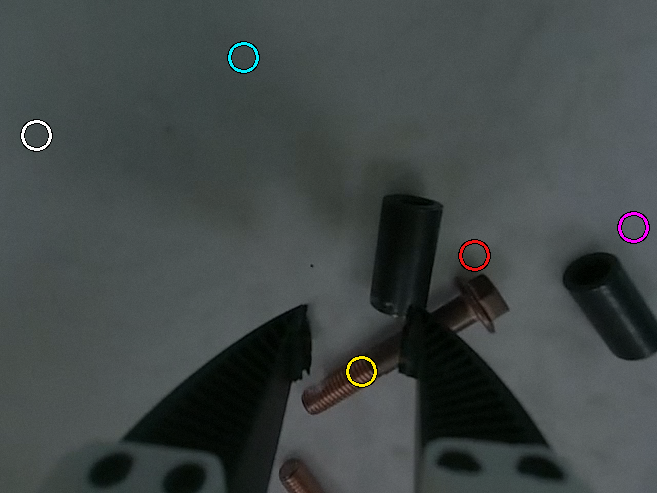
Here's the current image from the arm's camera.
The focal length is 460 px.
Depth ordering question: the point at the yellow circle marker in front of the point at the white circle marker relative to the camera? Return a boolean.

false

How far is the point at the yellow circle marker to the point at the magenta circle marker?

0.11 metres

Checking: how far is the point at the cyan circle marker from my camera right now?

0.13 metres

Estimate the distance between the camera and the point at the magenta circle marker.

0.16 metres

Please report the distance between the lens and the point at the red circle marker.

0.16 metres

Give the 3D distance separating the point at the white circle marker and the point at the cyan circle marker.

0.06 metres

